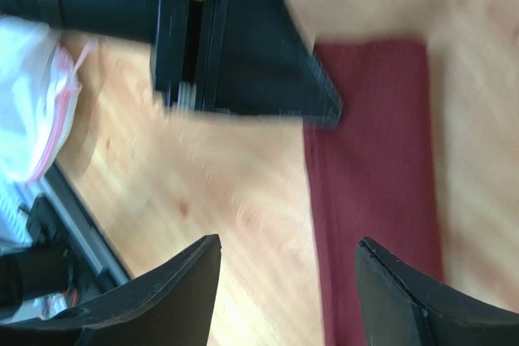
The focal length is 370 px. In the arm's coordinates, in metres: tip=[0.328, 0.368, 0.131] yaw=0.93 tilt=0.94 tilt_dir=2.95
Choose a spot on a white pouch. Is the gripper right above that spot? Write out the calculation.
White pouch: at (3, 78)
Spot straight below the gripper: (370, 218)
Offset right in the picture ≈ -0.364 m
Offset up in the picture ≈ 0.132 m
Picture right, in the arm's axes = (cos(yaw), sin(yaw)) = (cos(0.93), sin(0.93)) = (0.598, 0.802)
Picture up, in the arm's axes = (-sin(yaw), cos(yaw)) = (-0.802, 0.598)
Move = offset right × picture right + offset up × picture up = -0.364 × (0.598, 0.802) + 0.132 × (-0.802, 0.598) = (-0.324, -0.213) m
Target = tip + move = (0.328, 0.368) + (-0.324, -0.213) = (0.004, 0.155) m
Length of the move = √((-0.324)² + (-0.213)²) = 0.388 m
Lined up (within 0.02 m)? 0.388 ≥ 0.02, so no
